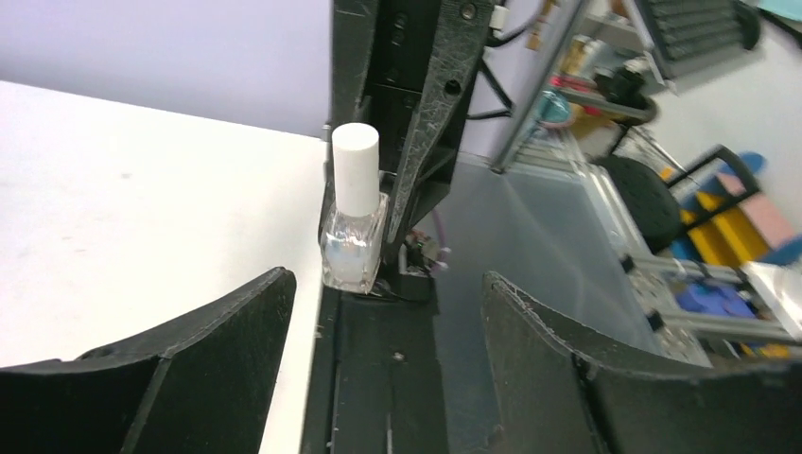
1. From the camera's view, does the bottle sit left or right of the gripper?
left
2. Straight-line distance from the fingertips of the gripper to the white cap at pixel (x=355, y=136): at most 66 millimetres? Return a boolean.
true
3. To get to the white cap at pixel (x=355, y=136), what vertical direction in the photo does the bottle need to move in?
up
